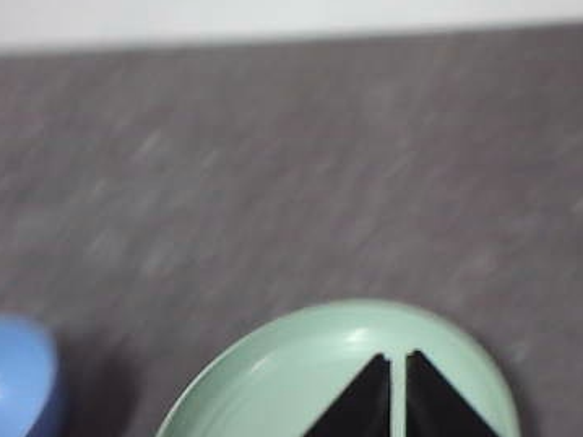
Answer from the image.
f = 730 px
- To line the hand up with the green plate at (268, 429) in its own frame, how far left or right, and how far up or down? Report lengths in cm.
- Go 7.3 cm left and 20.5 cm down.
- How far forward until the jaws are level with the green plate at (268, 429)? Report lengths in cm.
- The green plate at (268, 429): 24.4 cm.
